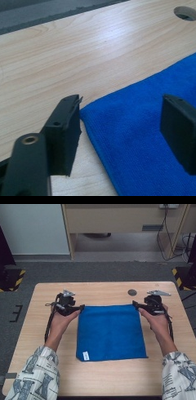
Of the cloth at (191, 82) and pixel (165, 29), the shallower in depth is the cloth at (191, 82).
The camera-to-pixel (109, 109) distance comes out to 7.9 in.
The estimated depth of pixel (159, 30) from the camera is 11.8 in.
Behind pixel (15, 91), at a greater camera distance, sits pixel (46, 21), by 40.9 in.
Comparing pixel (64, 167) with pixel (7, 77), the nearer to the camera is pixel (64, 167).
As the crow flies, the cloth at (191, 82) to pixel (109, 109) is 4.7 in.
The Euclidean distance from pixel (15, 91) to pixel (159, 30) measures 9.8 in.
